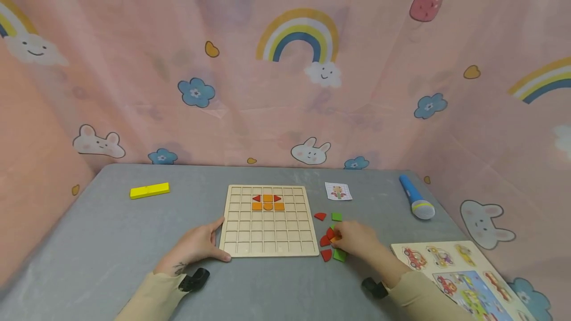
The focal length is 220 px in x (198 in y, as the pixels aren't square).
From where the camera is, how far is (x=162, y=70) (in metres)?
0.483

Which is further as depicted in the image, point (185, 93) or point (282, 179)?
point (282, 179)

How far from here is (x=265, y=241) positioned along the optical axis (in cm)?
50.2

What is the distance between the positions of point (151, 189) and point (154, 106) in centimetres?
23.9

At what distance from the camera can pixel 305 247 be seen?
49.8 cm

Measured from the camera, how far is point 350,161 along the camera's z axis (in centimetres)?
72.7

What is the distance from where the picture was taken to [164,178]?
62.4 centimetres

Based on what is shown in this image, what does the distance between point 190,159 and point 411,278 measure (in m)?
0.628

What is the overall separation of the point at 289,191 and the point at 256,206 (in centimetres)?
11.1

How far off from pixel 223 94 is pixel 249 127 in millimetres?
121

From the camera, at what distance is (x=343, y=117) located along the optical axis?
2.001 feet

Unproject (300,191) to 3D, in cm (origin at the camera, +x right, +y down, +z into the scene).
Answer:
(6.9, 9.9, 63.3)

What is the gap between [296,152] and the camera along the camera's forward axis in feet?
2.250

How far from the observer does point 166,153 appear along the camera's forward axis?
660 millimetres

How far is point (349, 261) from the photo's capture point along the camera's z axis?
0.475m

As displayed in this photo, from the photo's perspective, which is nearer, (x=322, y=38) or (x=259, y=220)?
(x=322, y=38)

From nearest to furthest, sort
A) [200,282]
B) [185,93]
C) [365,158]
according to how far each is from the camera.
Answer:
[200,282], [185,93], [365,158]

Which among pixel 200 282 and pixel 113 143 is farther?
pixel 113 143

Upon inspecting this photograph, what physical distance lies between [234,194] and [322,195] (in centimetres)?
25.5

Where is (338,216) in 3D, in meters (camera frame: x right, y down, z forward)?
(0.162, 0.165, 0.573)

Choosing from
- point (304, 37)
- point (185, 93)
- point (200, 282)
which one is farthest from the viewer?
point (185, 93)

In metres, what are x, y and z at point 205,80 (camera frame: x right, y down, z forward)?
(-0.167, -0.206, 0.501)

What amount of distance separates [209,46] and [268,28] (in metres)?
0.130
